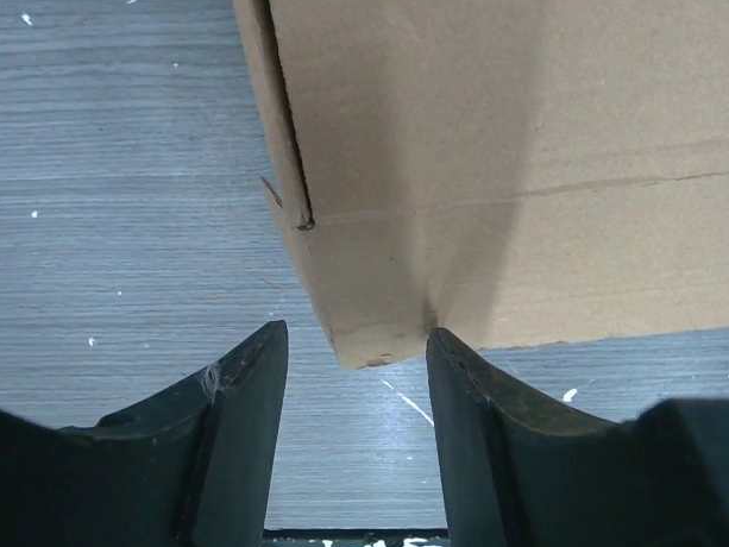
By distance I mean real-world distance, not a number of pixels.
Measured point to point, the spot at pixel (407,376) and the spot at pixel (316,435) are 6.3 cm apart.
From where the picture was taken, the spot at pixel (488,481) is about 7.8 cm away.
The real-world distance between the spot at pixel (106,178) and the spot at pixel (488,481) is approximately 17.5 cm.
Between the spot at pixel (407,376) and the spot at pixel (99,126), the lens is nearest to the spot at pixel (99,126).
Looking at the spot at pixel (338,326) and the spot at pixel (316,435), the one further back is the spot at pixel (316,435).
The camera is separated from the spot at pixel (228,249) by 19.6 cm.
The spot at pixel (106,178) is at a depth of 18.1 cm.
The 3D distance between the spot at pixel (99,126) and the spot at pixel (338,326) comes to 11.8 cm.
